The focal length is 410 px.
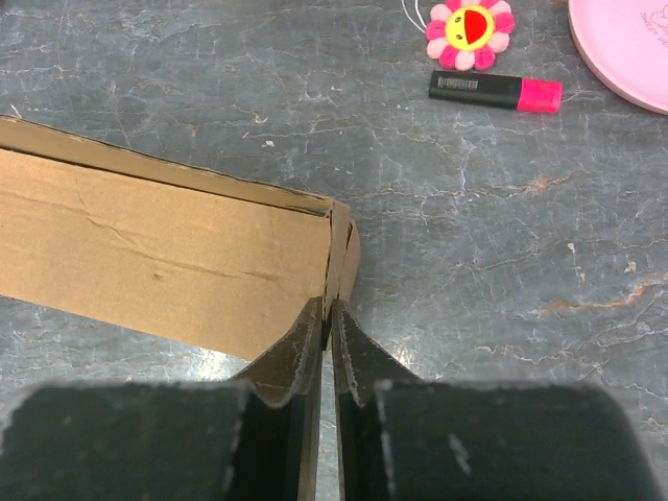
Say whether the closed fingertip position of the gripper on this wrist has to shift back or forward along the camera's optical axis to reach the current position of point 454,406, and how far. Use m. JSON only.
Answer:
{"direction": "back", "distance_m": 0.116}

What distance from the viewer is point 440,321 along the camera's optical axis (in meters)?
0.327

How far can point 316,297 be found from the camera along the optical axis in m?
0.146

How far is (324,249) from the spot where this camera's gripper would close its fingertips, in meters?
0.022

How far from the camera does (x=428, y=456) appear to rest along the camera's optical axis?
0.030 meters

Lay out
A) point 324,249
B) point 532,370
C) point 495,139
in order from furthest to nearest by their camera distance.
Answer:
point 495,139 > point 532,370 > point 324,249

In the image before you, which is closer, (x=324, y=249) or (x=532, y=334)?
(x=324, y=249)

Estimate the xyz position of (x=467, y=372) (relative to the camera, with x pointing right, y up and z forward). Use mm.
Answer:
(106, -95, 320)

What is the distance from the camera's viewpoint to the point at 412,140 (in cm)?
34.9

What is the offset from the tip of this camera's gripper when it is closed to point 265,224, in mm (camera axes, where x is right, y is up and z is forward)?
(-24, 31, 8)

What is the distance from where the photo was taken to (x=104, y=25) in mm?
387

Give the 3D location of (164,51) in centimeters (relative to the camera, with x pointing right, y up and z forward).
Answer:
(-15.7, 18.7, 37.8)

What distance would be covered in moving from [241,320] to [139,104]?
0.305 m

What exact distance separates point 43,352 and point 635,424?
482 mm

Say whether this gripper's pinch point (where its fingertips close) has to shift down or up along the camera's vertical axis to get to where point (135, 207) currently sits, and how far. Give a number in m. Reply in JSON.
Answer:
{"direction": "up", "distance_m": 0.038}

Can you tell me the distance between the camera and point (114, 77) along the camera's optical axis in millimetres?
379

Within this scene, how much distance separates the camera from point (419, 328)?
32.8 centimetres

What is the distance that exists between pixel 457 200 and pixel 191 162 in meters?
0.233

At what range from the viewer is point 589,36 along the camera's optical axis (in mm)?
333

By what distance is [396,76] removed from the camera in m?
0.358

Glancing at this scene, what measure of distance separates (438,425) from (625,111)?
1.346ft

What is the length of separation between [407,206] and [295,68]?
161 mm

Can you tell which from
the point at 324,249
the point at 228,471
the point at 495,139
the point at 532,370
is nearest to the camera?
the point at 228,471

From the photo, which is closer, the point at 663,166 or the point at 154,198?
the point at 154,198

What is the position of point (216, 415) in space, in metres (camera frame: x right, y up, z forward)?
(-0.009, -0.013, 0.032)

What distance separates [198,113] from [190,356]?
0.214 meters
